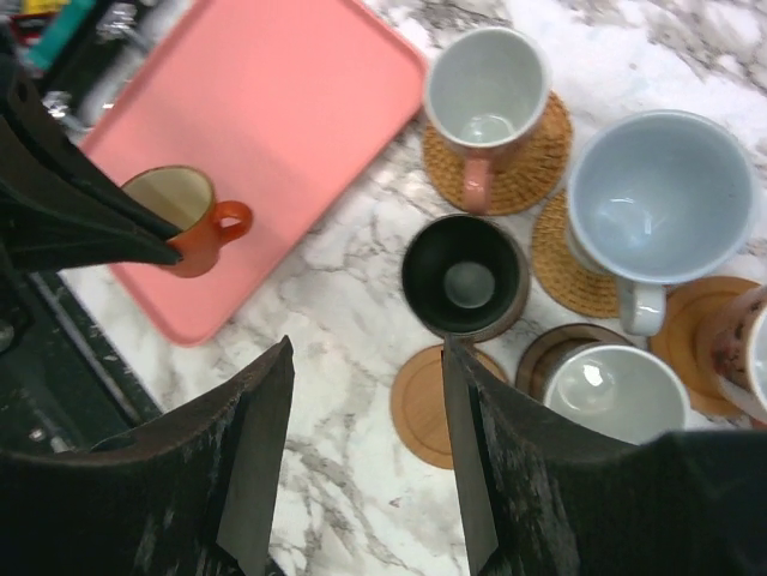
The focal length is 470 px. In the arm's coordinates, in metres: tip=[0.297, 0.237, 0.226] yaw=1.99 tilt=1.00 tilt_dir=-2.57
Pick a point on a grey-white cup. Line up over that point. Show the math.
Grey-white cup: pixel (611, 389)
Going straight down, the gripper lands at: (443, 345)
Gap right in the image ≈ 0.107 m
Gap up in the image ≈ -0.027 m
Image right, in the arm's axes = (cos(yaw), sin(yaw)) = (cos(1.99), sin(1.99)) = (-0.407, 0.913)
Image up, in the arm's axes = (-sin(yaw), cos(yaw)) = (-0.913, -0.407)
Move = gap right × image right + gap up × image up = 0.107 × (-0.407, 0.913) + (-0.027) × (-0.913, -0.407) = (-0.019, 0.109) m
Target = tip + move = (0.297, 0.237) + (-0.019, 0.109) = (0.278, 0.346) m
Length of the move = √((-0.019)² + 0.109²) = 0.111 m
Lined up before the move (within 0.02 m)? 0.111 ≥ 0.02, so no
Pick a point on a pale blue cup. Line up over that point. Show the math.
Pale blue cup: pixel (659, 198)
Going straight down, the gripper lands at: (443, 345)
Gap right in the image ≈ 0.135 m
Gap up in the image ≈ 0.084 m
Image right, in the arm's axes = (cos(yaw), sin(yaw)) = (cos(1.99), sin(1.99)) = (-0.407, 0.913)
Image up, in the arm's axes = (-sin(yaw), cos(yaw)) = (-0.913, -0.407)
Move = gap right × image right + gap up × image up = 0.135 × (-0.407, 0.913) + 0.084 × (-0.913, -0.407) = (-0.132, 0.089) m
Target = tip + move = (0.297, 0.237) + (-0.132, 0.089) = (0.165, 0.326) m
Length of the move = √((-0.132)² + 0.089²) = 0.159 m
Lined up before the move (within 0.02 m)? 0.159 ≥ 0.02, so no
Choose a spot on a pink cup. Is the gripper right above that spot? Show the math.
Pink cup: pixel (485, 90)
Going straight down, the gripper lands at: (443, 345)
Gap right in the image ≈ 0.038 m
Gap up in the image ≈ 0.162 m
Image right, in the arm's axes = (cos(yaw), sin(yaw)) = (cos(1.99), sin(1.99)) = (-0.407, 0.913)
Image up, in the arm's axes = (-sin(yaw), cos(yaw)) = (-0.913, -0.407)
Move = gap right × image right + gap up × image up = 0.038 × (-0.407, 0.913) + 0.162 × (-0.913, -0.407) = (-0.163, -0.031) m
Target = tip + move = (0.297, 0.237) + (-0.163, -0.031) = (0.134, 0.206) m
Length of the move = √((-0.163)² + (-0.031)²) = 0.166 m
Lined up (within 0.02 m)? 0.166 ≥ 0.02, so no
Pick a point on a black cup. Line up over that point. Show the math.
Black cup: pixel (466, 276)
Going straight down, the gripper lands at: (443, 345)
Gap right in the image ≈ 0.019 m
Gap up in the image ≈ 0.050 m
Image right, in the arm's axes = (cos(yaw), sin(yaw)) = (cos(1.99), sin(1.99)) = (-0.407, 0.913)
Image up, in the arm's axes = (-sin(yaw), cos(yaw)) = (-0.913, -0.407)
Move = gap right × image right + gap up × image up = 0.019 × (-0.407, 0.913) + 0.050 × (-0.913, -0.407) = (-0.053, -0.003) m
Target = tip + move = (0.297, 0.237) + (-0.053, -0.003) = (0.244, 0.234) m
Length of the move = √((-0.053)² + (-0.003)²) = 0.053 m
Lined up before the move (within 0.02 m)? 0.053 ≥ 0.02, so no
